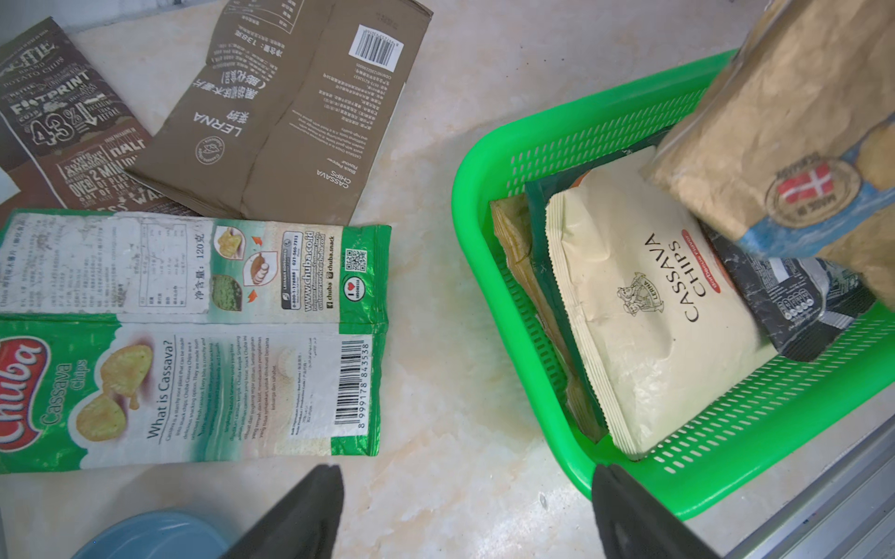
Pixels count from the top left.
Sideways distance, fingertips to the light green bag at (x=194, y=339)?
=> left by 20.9 centimeters
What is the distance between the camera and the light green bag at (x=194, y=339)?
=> 24.8 centimeters
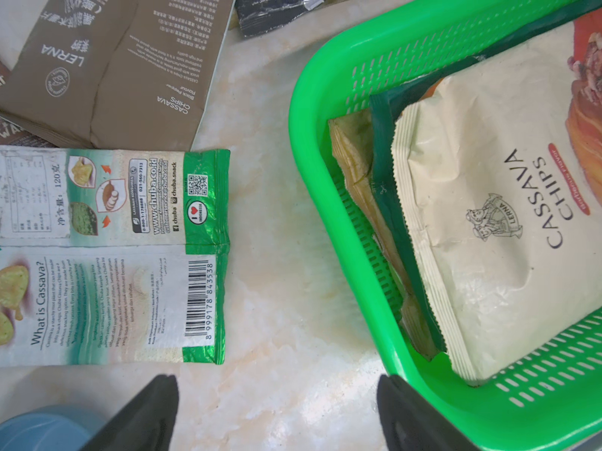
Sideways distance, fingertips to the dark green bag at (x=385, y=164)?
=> right by 8.8 centimeters
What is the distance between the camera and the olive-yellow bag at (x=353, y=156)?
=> 20.6 centimeters
